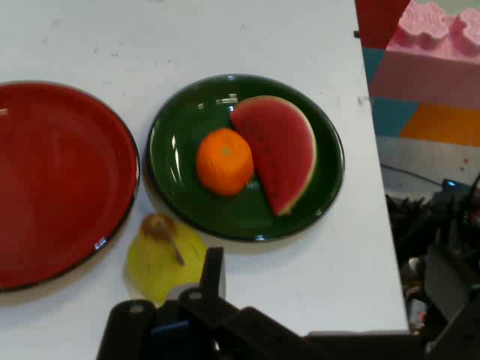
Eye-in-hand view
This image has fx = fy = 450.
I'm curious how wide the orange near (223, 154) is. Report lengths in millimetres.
61 millimetres
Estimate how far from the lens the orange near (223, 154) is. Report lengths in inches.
19 inches
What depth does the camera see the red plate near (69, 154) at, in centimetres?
51 centimetres
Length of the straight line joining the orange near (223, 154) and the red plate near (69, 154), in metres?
0.18 metres
